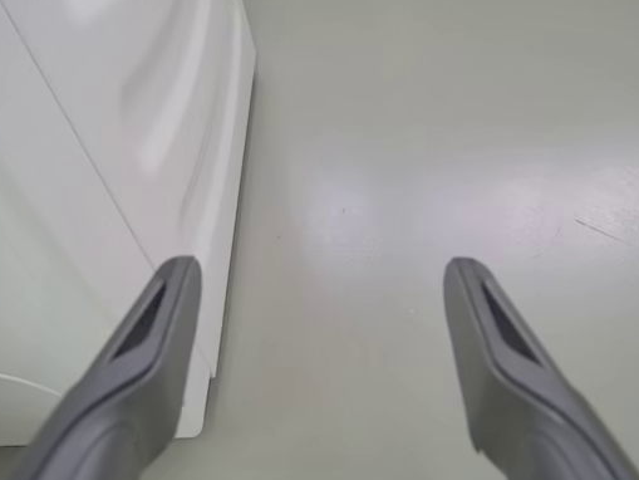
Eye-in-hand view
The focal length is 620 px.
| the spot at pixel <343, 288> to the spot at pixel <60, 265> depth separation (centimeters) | 23 |
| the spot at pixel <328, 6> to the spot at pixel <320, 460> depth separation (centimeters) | 32 |
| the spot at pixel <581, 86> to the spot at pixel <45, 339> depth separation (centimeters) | 28 |
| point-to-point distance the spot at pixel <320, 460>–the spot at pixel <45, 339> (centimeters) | 19 |
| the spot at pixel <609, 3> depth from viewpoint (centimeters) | 64 |
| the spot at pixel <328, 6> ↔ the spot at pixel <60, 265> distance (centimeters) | 57 |
